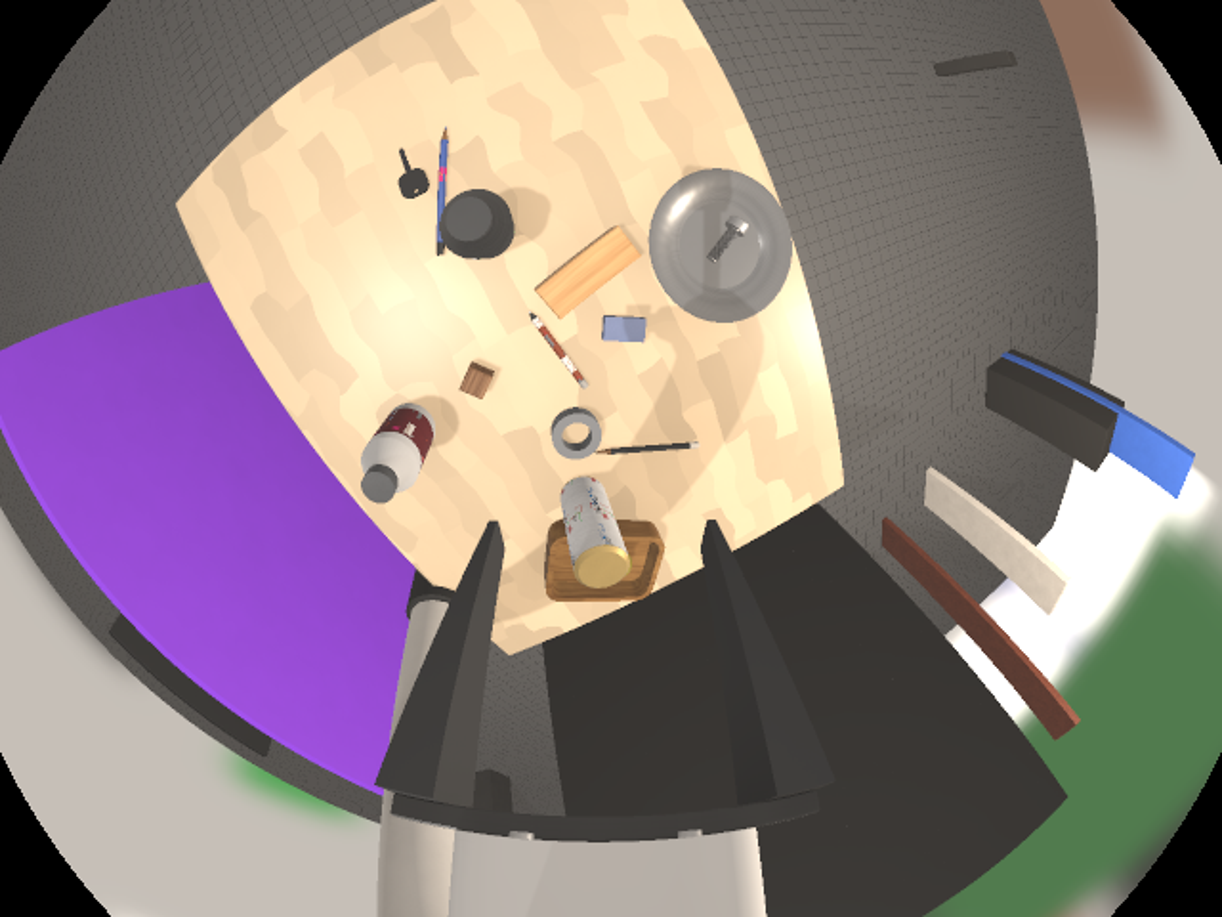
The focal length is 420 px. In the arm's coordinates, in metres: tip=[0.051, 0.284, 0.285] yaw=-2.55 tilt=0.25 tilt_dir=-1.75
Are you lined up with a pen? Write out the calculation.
Pen: pixel (558, 350)
Going straight down, the gripper lands at: (548, 346)
Error right in the image ≈ 0.009 m
Error up in the image ≈ -0.004 m
Image right, in the arm's axes = (cos(yaw), sin(yaw)) = (cos(-2.55), sin(-2.55)) = (-0.830, -0.558)
Image up, in the arm's axes = (-sin(yaw), cos(yaw)) = (0.558, -0.830)
Move = error right × image right + error up × image up = 0.009 × (-0.830, -0.558) + (-0.004) × (0.558, -0.830) = (-0.010, -0.002) m
Target = tip + move = (0.051, 0.284) + (-0.010, -0.002) = (0.041, 0.282) m
Length of the move = √((-0.010)² + (-0.002)²) = 0.010 m
Lined up (within 0.02 m)? 0.010 < 0.02, so yes
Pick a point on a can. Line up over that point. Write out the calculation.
Can: pixel (592, 533)
Going straight down, the gripper lands at: (548, 346)
Error right in the image ≈ 0.026 m
Error up in the image ≈ -0.150 m
Image right, in the arm's axes = (cos(yaw), sin(yaw)) = (cos(-2.55), sin(-2.55)) = (-0.830, -0.558)
Image up, in the arm's axes = (-sin(yaw), cos(yaw)) = (0.558, -0.830)
Move = error right × image right + error up × image up = 0.026 × (-0.830, -0.558) + (-0.150) × (0.558, -0.830) = (-0.105, 0.110) m
Target = tip + move = (0.051, 0.284) + (-0.105, 0.110) = (-0.054, 0.394) m
Length of the move = √((-0.105)² + 0.110²) = 0.152 m
Lined up before moving (within 0.02 m)? 0.152 ≥ 0.02, so no
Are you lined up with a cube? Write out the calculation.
Cube: pixel (476, 381)
Going straight down, the gripper lands at: (548, 346)
Error right in the image ≈ -0.072 m
Error up in the image ≈ -0.024 m
Image right, in the arm's axes = (cos(yaw), sin(yaw)) = (cos(-2.55), sin(-2.55)) = (-0.830, -0.558)
Image up, in the arm's axes = (-sin(yaw), cos(yaw)) = (0.558, -0.830)
Move = error right × image right + error up × image up = -0.072 × (-0.830, -0.558) + (-0.024) × (0.558, -0.830) = (0.046, 0.060) m
Target = tip + move = (0.051, 0.284) + (0.046, 0.060) = (0.097, 0.344) m
Length of the move = √(0.046² + 0.060²) = 0.076 m
Lined up (within 0.02 m)? 0.076 ≥ 0.02, so no
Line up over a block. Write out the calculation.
Block: pixel (623, 329)
Going straight down, the gripper lands at: (548, 346)
Error right in the image ≈ 0.074 m
Error up in the image ≈ 0.017 m
Image right, in the arm's axes = (cos(yaw), sin(yaw)) = (cos(-2.55), sin(-2.55)) = (-0.830, -0.558)
Image up, in the arm's axes = (-sin(yaw), cos(yaw)) = (0.558, -0.830)
Move = error right × image right + error up × image up = 0.074 × (-0.830, -0.558) + 0.017 × (0.558, -0.830) = (-0.052, -0.055) m
Target = tip + move = (0.051, 0.284) + (-0.052, -0.055) = (-0.001, 0.229) m
Length of the move = √((-0.052)² + (-0.055)²) = 0.076 m
Lined up before moving (within 0.02 m)? 0.076 ≥ 0.02, so no
